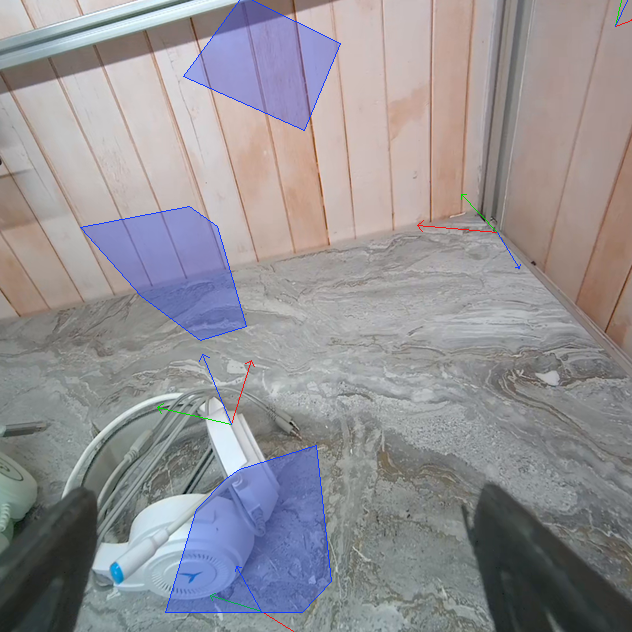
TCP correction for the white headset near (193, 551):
6.2 cm to the left; 20.3 cm down.
